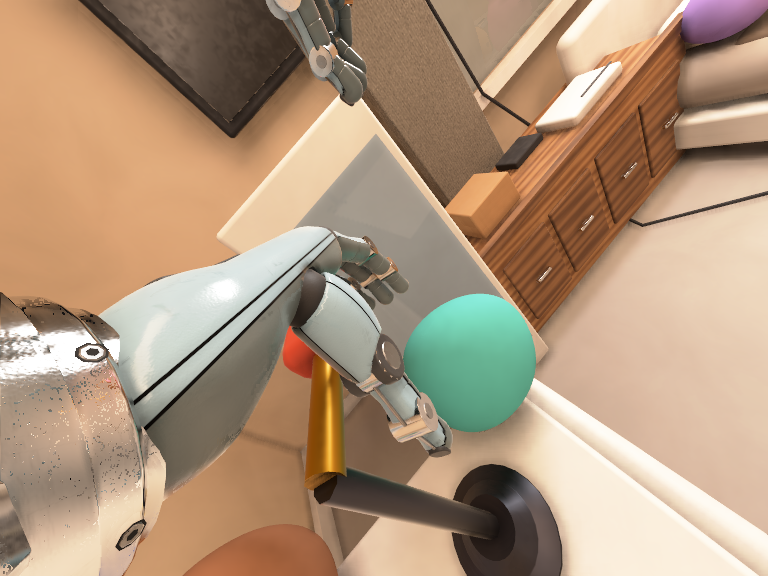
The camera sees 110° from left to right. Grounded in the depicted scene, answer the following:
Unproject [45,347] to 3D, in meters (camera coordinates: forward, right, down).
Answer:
(0.039, -0.048, 0.009)

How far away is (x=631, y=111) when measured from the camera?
103.0cm

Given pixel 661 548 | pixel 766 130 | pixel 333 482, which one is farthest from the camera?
pixel 766 130

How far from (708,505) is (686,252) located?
1.204 metres

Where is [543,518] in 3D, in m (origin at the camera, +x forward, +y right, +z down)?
(0.290, 0.171, 0.247)

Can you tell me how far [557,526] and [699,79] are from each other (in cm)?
161.8

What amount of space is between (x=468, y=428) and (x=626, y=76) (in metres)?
1.387

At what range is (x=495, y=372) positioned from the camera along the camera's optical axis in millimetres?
301

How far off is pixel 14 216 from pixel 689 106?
254.3cm

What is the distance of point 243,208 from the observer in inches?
21.26

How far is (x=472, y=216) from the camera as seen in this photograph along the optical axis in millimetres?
977

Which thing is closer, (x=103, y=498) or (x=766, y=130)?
(x=103, y=498)

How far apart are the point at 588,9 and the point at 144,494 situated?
1.888 metres

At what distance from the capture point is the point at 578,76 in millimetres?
1180

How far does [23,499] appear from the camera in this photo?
0.031 metres

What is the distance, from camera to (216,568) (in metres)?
0.276

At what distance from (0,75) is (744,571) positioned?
5.772ft

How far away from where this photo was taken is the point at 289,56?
38.12 inches

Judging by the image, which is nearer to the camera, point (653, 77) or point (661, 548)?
point (661, 548)

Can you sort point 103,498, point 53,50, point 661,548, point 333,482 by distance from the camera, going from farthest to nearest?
point 53,50, point 661,548, point 333,482, point 103,498

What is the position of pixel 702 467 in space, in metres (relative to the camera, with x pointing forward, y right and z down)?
(0.728, 0.856, 0.482)

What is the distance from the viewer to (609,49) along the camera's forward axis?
1229mm

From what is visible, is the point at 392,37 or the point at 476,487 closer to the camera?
the point at 476,487
